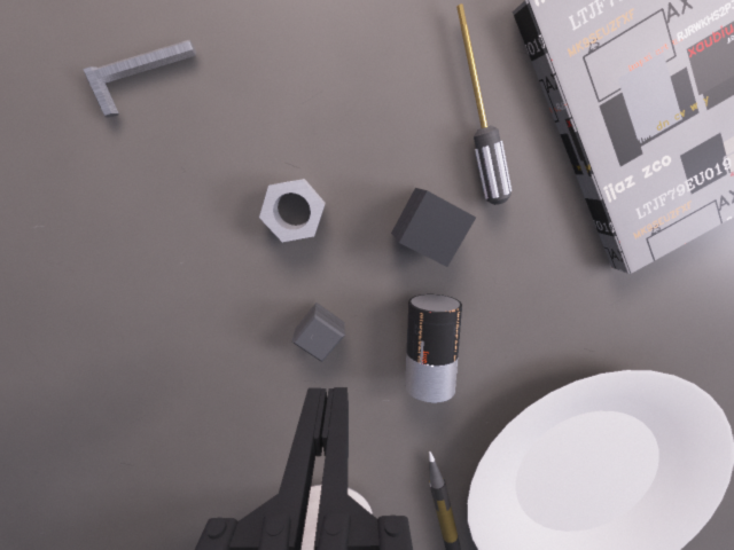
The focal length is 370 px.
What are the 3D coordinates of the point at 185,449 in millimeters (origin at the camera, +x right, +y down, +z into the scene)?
(-130, 125, 265)

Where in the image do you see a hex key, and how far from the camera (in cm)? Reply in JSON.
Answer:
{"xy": [131, 69], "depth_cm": 19.1}

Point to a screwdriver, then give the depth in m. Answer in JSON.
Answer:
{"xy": [486, 136], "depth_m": 0.207}

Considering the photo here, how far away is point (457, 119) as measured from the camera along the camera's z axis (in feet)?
0.710

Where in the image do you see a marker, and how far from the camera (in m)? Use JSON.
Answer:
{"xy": [443, 507], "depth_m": 0.282}

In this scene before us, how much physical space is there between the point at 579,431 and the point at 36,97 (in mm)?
410

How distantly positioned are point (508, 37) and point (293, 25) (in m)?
0.119

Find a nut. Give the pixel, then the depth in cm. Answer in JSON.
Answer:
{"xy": [275, 218], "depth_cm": 21.0}

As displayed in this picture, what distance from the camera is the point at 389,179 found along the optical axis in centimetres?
22.3

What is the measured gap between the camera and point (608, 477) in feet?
0.977

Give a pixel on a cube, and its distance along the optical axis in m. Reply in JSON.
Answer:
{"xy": [319, 332], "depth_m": 0.222}

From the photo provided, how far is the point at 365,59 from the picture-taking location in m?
0.204

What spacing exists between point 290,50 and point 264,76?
0.020m

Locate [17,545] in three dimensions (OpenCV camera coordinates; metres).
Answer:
(-0.262, 0.203, 0.277)

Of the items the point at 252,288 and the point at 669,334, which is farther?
the point at 669,334

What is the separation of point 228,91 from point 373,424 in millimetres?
236

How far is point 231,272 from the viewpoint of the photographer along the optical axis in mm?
231

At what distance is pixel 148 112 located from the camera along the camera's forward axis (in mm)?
203

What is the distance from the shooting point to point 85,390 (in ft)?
0.807

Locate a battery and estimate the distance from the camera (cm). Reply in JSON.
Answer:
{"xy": [432, 346], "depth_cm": 22.0}

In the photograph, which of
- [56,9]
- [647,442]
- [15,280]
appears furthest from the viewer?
[647,442]

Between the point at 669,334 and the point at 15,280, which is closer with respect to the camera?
the point at 15,280

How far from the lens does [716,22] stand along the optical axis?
0.198m
